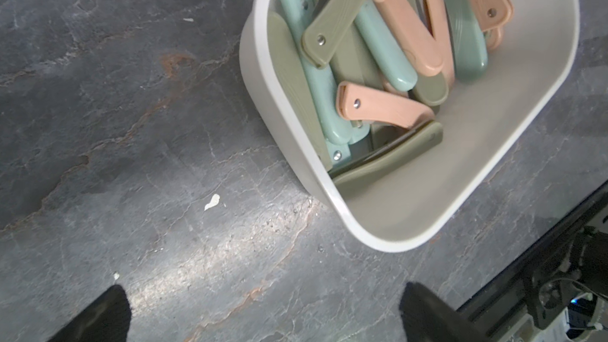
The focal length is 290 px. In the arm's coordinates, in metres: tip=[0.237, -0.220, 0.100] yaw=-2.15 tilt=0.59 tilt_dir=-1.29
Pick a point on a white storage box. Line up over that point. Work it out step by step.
White storage box: pixel (412, 200)
Where the gripper would land: (204, 214)
Offset right in the picture ≈ 0.121 m
Offset up in the picture ≈ 0.007 m
Picture right, in the arm's axes = (cos(yaw), sin(yaw)) = (cos(-2.15), sin(-2.15)) = (-0.547, -0.837)
Picture up, in the arm's axes = (-sin(yaw), cos(yaw)) = (0.837, -0.547)
Move = offset right * picture right + offset up * picture up = 0.121 * (-0.547, -0.837) + 0.007 * (0.837, -0.547) = (-0.060, -0.105) m
New position = tip + move = (0.237, -0.220) + (-0.060, -0.105) = (0.177, -0.325) m
Distance to move = sqrt((-0.060)^2 + (-0.105)^2) = 0.121 m
Lined up already (within 0.02 m)? 0.121 >= 0.02, so no
